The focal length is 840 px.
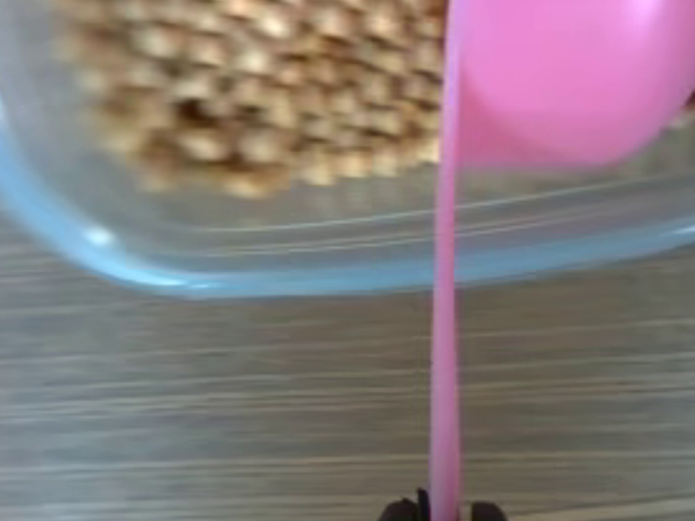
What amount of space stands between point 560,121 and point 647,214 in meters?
0.03

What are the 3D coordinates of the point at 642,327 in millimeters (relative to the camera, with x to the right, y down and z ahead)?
(78, 18, 213)

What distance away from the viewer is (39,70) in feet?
0.46

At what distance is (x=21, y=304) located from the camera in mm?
230

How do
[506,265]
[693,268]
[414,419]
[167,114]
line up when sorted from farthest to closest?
[414,419] → [693,268] → [167,114] → [506,265]

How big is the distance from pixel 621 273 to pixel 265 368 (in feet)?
0.32

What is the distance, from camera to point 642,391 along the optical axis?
219 mm

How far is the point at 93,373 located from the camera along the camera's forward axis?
0.769ft

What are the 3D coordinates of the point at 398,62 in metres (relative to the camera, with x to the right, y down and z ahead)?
(0.011, -0.039, 0.163)

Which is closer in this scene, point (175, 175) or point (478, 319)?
point (175, 175)

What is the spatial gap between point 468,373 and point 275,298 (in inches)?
2.16

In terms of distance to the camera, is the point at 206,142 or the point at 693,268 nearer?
the point at 206,142

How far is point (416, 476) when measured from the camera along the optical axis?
0.23 m

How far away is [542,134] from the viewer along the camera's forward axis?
0.11 meters

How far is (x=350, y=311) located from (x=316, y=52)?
0.261 ft

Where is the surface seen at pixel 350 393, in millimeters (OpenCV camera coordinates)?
(2, 36, 228)

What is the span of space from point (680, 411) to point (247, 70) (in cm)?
14.7

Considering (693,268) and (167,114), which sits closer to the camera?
(167,114)

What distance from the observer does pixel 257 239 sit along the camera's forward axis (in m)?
0.14

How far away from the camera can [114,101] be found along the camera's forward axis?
0.495ft

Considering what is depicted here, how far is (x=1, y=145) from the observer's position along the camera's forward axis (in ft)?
0.45

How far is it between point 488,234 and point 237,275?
0.04 meters

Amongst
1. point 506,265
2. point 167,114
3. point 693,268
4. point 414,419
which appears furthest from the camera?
point 414,419
